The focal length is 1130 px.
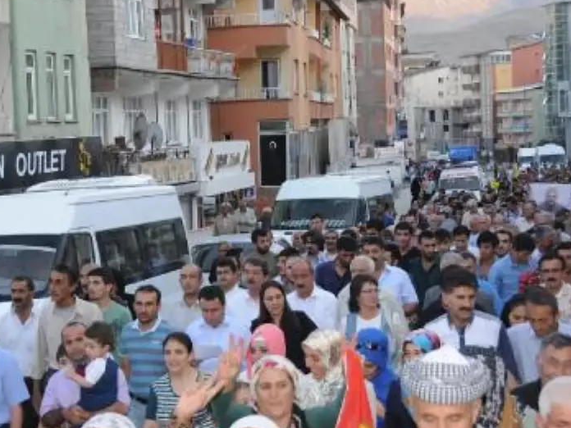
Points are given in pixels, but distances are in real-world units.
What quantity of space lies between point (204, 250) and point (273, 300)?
995 centimetres

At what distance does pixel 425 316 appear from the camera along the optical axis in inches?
373

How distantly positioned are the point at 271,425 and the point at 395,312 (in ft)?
13.2

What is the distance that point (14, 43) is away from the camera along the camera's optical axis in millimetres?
26245

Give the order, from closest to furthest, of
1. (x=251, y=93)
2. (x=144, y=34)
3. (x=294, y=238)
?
(x=294, y=238) < (x=144, y=34) < (x=251, y=93)

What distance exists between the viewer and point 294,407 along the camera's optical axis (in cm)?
573

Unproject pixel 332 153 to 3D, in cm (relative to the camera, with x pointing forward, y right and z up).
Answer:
(5989, 250, 320)

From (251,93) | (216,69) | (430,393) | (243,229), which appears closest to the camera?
(430,393)

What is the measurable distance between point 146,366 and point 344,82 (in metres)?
62.2

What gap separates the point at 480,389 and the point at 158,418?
11.2 feet

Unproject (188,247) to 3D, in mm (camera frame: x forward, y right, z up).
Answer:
(16351, -1416, -484)

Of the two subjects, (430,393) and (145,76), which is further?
(145,76)

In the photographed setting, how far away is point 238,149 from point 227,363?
104 feet

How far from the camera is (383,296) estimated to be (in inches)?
346

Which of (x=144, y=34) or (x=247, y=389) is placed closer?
(x=247, y=389)

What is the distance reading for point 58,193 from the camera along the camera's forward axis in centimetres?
1284

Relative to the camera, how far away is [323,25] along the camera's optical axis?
60217mm

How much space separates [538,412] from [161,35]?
31.6 metres

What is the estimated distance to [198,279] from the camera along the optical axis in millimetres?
11208

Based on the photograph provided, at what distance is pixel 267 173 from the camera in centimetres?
4722

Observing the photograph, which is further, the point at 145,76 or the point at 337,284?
the point at 145,76

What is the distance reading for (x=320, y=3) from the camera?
58194 mm

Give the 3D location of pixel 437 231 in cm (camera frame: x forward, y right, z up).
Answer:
(1390, 186, -22)
